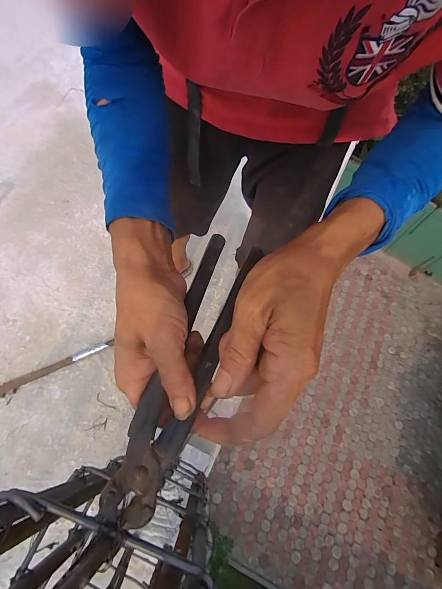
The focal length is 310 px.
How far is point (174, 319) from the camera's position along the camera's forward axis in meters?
0.228

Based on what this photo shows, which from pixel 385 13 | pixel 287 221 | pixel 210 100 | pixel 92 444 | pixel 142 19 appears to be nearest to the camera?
pixel 385 13

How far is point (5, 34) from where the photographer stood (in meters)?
1.631

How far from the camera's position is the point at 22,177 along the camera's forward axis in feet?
4.263

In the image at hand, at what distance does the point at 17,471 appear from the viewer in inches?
35.51

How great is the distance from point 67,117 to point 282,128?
1336mm

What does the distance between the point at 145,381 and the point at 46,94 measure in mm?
1781

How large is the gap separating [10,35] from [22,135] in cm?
73.6

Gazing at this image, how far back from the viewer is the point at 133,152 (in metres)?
0.285

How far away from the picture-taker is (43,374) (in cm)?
99.2

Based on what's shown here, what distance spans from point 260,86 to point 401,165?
0.471 feet

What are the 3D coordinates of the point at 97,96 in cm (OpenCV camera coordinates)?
(-12.1, -19.3, 30.0)

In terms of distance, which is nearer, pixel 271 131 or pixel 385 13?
pixel 385 13

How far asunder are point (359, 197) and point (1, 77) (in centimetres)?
202.1

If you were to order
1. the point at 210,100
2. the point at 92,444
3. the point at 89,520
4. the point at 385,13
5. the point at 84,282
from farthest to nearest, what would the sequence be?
the point at 84,282 > the point at 92,444 > the point at 210,100 > the point at 89,520 > the point at 385,13

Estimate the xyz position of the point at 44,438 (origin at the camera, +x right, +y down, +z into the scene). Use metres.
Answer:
(-0.534, 0.437, 0.931)

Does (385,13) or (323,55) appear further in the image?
(323,55)

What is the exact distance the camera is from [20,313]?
1.069m

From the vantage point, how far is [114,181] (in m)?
0.274

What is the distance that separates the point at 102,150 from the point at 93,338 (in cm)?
86.3

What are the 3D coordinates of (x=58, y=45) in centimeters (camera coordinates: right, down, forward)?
(-79.9, -122.7, 151.0)

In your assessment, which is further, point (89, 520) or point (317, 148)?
point (317, 148)

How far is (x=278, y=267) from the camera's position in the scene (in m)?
0.202
